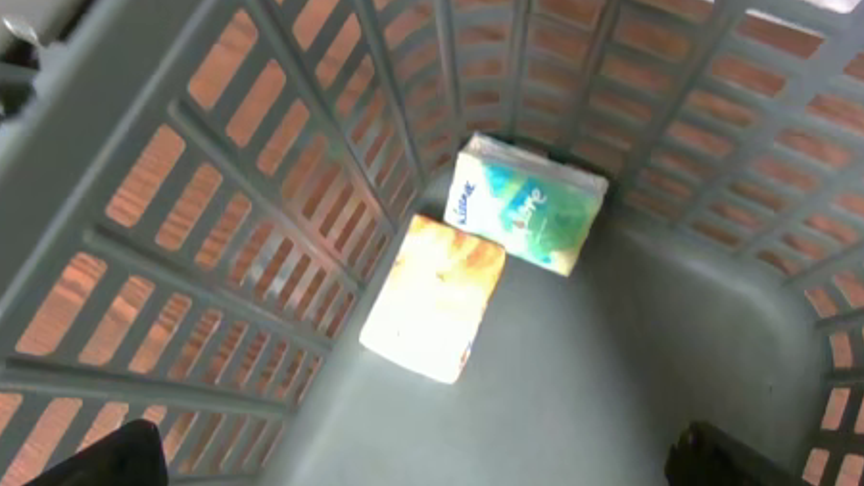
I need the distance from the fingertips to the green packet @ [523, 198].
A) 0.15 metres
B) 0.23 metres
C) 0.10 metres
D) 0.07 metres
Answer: B) 0.23 metres
